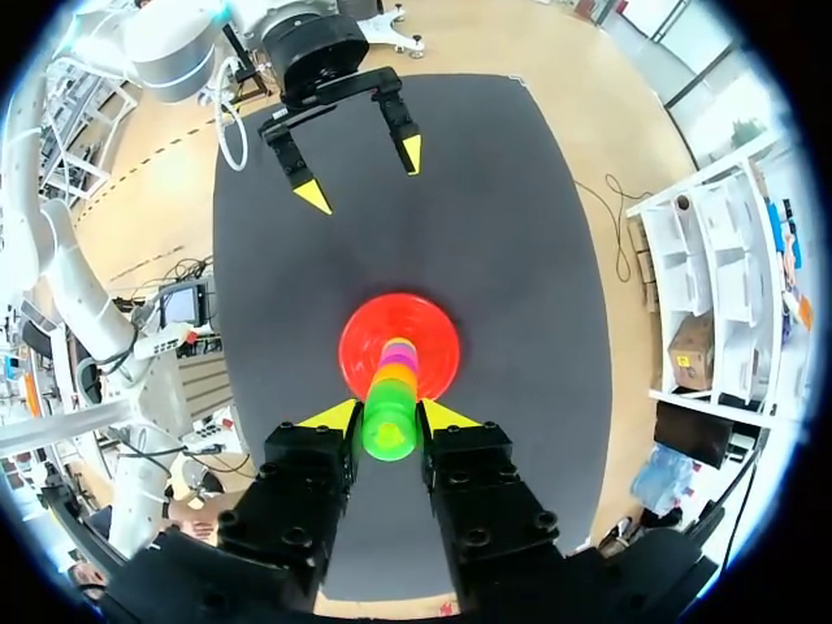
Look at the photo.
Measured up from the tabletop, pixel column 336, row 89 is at 23.1cm.
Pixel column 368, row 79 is 23.0cm above the tabletop.
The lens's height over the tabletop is 40.0cm.
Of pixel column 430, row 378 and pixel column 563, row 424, pixel column 563, row 424 is lower.
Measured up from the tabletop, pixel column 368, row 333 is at 2.5cm.
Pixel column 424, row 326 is 2.5cm above the tabletop.
